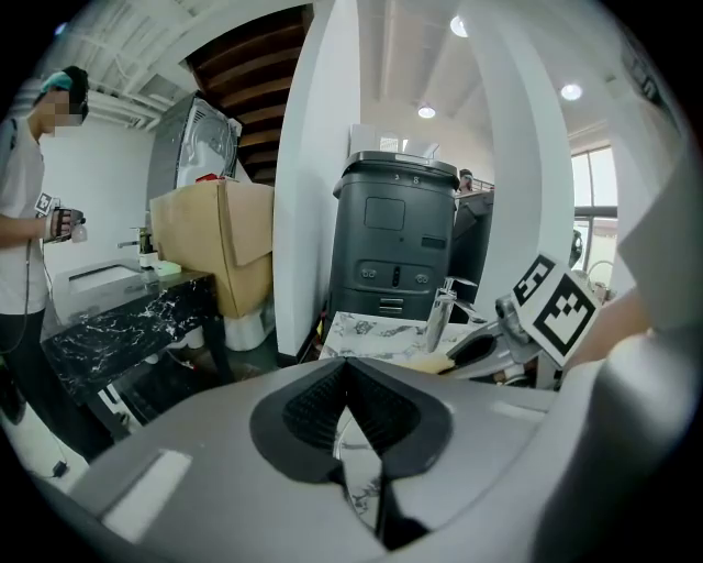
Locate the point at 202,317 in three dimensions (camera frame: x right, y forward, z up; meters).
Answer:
(-0.467, 0.425, -0.124)

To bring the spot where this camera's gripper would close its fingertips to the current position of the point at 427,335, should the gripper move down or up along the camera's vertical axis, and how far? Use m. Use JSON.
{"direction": "down", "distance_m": 0.072}

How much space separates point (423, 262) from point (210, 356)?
123.6 cm

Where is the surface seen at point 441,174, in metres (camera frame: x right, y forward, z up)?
(0.380, 0.559, 0.427)

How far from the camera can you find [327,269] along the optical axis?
3.807 feet

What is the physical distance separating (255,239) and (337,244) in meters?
0.347

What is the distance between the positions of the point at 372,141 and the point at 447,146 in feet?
7.756

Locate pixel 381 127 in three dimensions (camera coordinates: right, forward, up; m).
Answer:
(0.372, 1.433, 1.678)

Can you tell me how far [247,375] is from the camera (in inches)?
27.89

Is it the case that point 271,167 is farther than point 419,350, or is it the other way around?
point 271,167

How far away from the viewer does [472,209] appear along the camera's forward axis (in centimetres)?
77.2

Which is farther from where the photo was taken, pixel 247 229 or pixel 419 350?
pixel 247 229

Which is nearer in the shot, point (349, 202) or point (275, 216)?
point (275, 216)

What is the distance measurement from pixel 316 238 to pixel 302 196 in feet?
0.887

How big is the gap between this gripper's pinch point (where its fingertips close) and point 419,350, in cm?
29.8

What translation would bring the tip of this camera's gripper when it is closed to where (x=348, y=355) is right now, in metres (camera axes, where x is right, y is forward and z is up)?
(-0.007, 0.205, -0.102)

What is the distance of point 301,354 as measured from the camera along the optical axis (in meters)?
0.825

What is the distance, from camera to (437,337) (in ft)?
1.049

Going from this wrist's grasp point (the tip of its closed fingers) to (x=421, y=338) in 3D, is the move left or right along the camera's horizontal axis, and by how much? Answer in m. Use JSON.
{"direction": "right", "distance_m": 0.166}

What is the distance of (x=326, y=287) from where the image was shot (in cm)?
116.3

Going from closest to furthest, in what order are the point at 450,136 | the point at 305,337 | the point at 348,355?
the point at 348,355, the point at 305,337, the point at 450,136

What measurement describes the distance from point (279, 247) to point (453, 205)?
789 mm

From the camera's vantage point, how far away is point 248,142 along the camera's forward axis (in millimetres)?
1530

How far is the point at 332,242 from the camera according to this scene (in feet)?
3.990

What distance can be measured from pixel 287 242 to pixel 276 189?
0.216 meters

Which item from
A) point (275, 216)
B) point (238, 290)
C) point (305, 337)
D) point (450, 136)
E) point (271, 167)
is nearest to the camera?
point (238, 290)

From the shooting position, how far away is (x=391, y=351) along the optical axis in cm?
33.5
